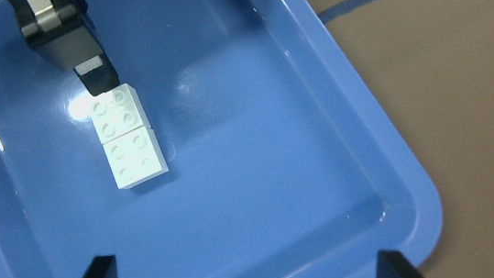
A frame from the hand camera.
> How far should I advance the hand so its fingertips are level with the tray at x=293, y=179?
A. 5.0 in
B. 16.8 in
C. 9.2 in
A. 5.0 in
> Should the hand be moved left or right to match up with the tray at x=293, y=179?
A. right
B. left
A. right
